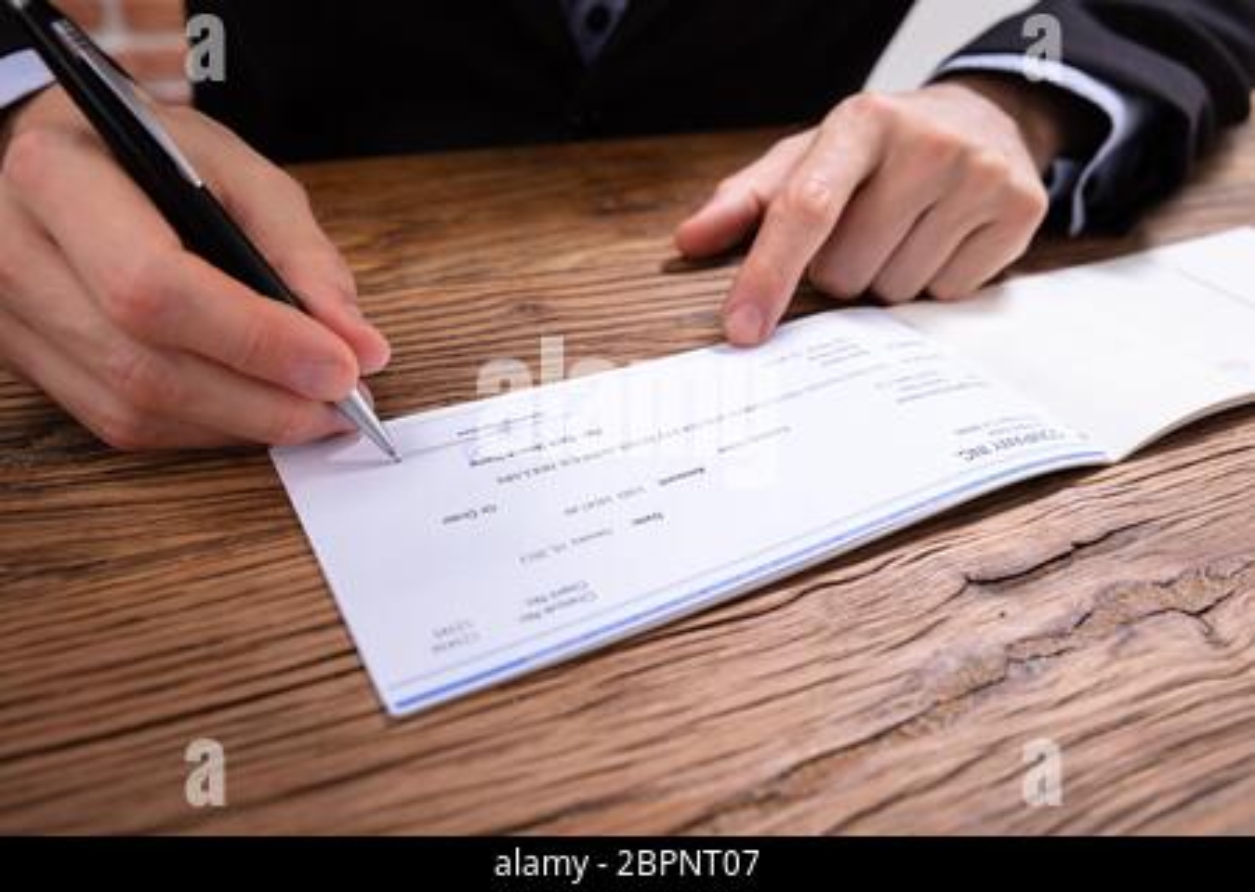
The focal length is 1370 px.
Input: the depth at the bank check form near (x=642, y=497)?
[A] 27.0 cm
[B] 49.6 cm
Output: A
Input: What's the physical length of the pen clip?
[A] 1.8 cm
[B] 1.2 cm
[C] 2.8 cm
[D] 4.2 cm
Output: D
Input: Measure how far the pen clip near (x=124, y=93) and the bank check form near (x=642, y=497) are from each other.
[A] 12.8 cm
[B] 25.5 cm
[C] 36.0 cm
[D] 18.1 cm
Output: A
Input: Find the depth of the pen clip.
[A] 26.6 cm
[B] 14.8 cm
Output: A
